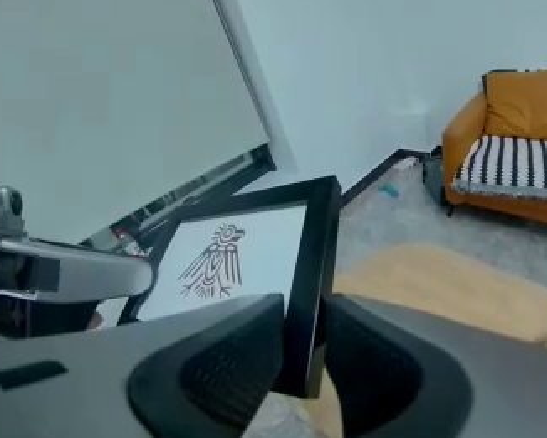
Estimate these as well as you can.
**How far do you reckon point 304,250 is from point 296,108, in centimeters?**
125.7 cm.

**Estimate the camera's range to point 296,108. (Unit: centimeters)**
122.7 cm.

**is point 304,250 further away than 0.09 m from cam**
Yes.

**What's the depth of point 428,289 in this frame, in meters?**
0.519 m.

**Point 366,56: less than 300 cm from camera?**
Yes.

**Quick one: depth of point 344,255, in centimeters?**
132.1 cm.

